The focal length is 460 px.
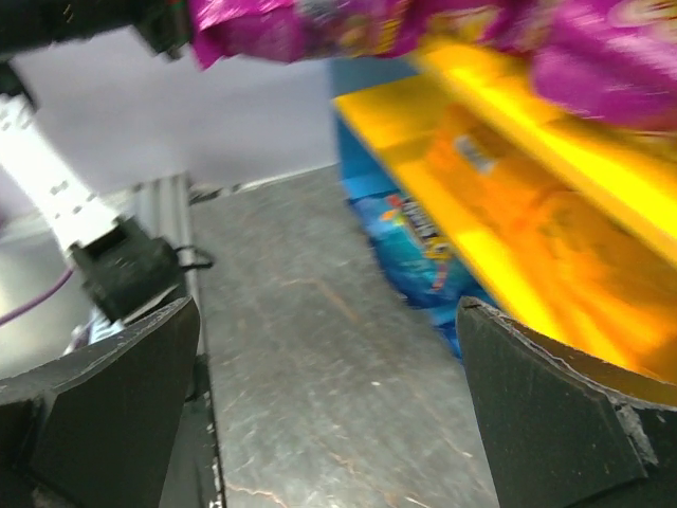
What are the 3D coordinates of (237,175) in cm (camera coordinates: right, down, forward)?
(-17.3, -13.4, 77.7)

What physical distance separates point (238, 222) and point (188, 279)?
11.5 cm

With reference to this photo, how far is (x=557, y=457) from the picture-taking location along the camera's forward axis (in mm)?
85

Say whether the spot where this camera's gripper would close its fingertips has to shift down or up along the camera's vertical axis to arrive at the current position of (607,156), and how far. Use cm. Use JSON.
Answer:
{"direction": "up", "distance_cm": 6.7}

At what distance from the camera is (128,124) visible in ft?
2.175

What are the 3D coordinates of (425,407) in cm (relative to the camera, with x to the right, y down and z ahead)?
(8.3, 14.6, 43.4)

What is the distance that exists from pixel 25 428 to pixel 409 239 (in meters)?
0.492

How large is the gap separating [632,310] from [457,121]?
0.206m

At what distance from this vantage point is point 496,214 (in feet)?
1.192

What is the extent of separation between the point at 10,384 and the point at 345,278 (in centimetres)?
48.2

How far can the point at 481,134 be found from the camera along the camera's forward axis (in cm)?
37.5

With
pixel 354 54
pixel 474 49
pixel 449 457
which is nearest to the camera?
pixel 354 54

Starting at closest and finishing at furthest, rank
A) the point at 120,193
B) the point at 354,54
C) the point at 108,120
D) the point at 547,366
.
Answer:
the point at 547,366 < the point at 354,54 < the point at 108,120 < the point at 120,193

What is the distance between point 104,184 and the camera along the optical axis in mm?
713

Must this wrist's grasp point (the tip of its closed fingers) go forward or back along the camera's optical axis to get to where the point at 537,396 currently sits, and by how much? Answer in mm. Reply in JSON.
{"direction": "back", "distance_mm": 57}

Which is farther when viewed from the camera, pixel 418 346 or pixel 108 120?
pixel 108 120

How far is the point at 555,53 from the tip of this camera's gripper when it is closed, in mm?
182

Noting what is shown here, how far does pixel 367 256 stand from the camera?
0.580 meters

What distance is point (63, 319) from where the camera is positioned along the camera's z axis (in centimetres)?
54.6

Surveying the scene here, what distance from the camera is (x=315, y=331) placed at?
1.663 feet

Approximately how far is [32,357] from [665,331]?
594mm

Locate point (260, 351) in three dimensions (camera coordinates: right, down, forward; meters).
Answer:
(-0.084, 0.106, 0.494)

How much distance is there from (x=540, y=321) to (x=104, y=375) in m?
0.302

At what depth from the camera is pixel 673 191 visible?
212mm

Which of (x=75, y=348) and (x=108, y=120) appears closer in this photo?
(x=75, y=348)

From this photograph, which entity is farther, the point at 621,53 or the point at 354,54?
the point at 354,54

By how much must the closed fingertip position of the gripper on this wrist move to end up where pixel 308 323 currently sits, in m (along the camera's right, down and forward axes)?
(-0.030, 0.061, 0.366)
